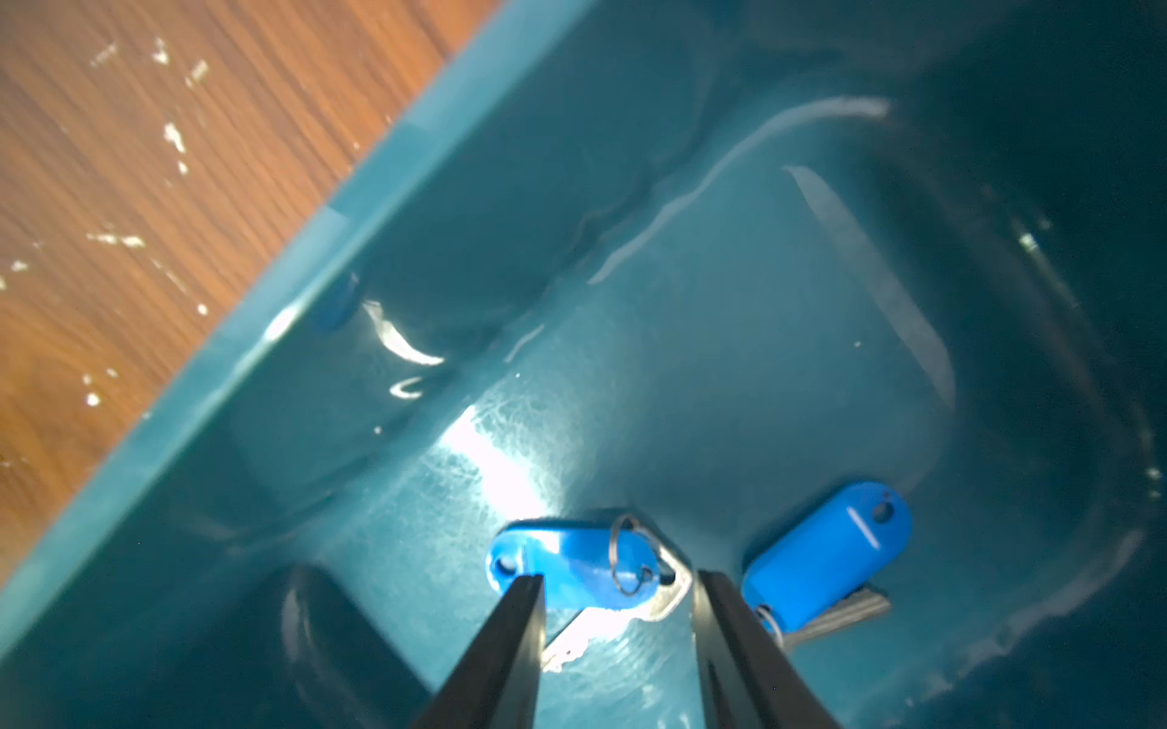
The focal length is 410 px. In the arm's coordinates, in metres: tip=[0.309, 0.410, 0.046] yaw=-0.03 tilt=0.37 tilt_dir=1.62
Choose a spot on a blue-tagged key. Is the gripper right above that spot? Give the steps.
Blue-tagged key: pixel (569, 569)
Going straight down, the gripper lands at: (624, 560)
Error right in the picture ≈ -0.015 m
Error up in the picture ≈ -0.003 m
Picture right, in the arm's axes = (cos(yaw), sin(yaw)) = (cos(-0.03), sin(-0.03)) = (1.000, -0.030)
Picture up, in the arm's axes = (-sin(yaw), cos(yaw)) = (0.030, 1.000)
Move = error right · picture right + error up · picture up = -0.015 · (1.000, -0.030) + (-0.003) · (0.030, 1.000) = (-0.015, -0.003) m
Goal = tip + move = (0.309, 0.410) + (-0.015, -0.003) = (0.294, 0.407) m
Distance to move = √((-0.015)² + (-0.003)²) = 0.015 m
Lined up (within 0.02 m)? 0.015 < 0.02, so yes
